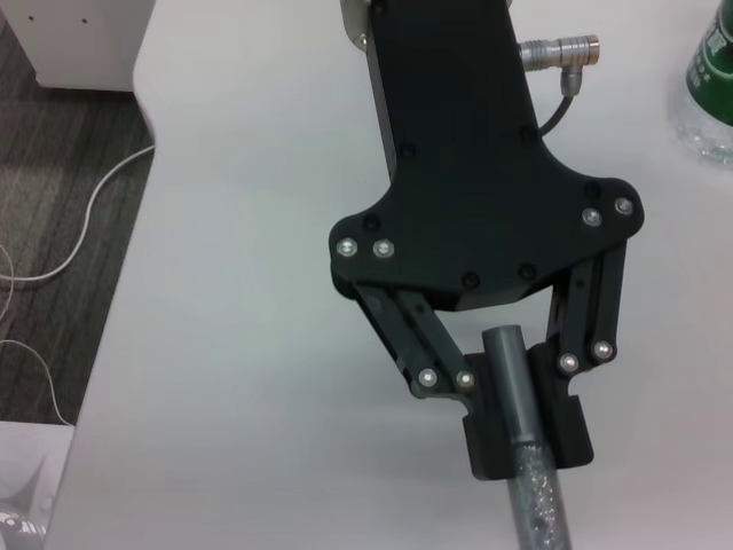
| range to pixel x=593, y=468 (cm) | 27.0 |
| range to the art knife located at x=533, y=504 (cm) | 17.2 |
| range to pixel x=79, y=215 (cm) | 126.9 |
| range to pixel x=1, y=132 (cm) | 136.8 |
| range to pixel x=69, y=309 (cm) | 117.2 |
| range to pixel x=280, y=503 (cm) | 26.2 |
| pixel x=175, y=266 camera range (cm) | 31.5 |
